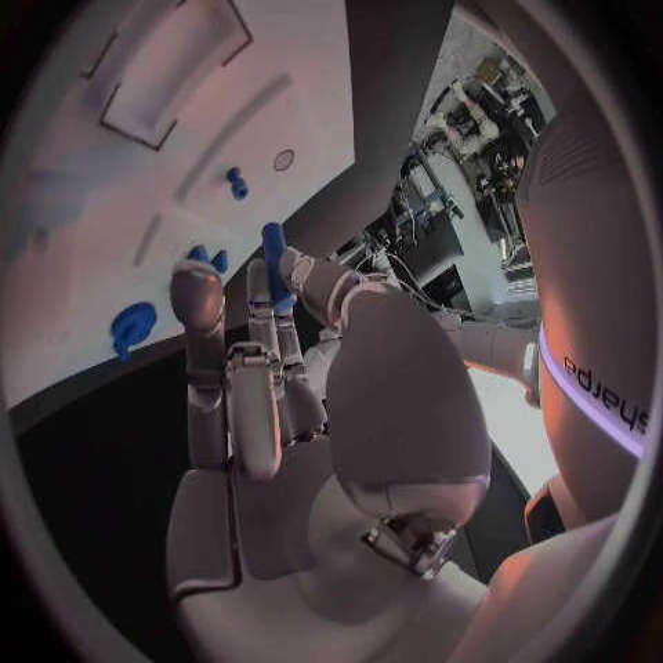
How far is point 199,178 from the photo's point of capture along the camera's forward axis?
4.12 inches

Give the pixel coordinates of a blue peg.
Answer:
(275, 264)

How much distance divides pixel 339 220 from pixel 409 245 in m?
1.17

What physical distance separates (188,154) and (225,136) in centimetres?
2.8

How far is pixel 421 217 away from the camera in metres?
1.24

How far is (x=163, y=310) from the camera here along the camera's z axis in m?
0.20

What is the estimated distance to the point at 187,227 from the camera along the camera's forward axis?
13.3cm

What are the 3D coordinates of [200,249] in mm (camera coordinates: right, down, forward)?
(-132, -68, 162)

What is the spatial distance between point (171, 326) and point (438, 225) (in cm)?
160.9

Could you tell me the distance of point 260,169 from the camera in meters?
0.14

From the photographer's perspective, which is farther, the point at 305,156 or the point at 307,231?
the point at 307,231

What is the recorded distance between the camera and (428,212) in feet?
4.01

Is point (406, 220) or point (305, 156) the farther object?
point (406, 220)

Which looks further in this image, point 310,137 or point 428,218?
point 428,218

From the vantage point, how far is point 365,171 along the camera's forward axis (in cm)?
27.5

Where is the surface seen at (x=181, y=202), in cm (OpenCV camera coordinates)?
(-11.7, -8.2, 10.9)

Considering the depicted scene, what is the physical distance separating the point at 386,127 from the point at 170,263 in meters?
0.30

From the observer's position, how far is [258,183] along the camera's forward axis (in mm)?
153
